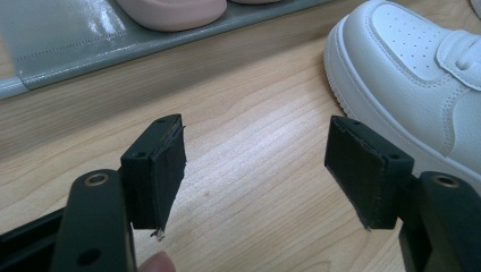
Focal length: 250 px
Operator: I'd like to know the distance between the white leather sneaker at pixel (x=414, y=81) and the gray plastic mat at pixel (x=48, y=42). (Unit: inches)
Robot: 11 in.
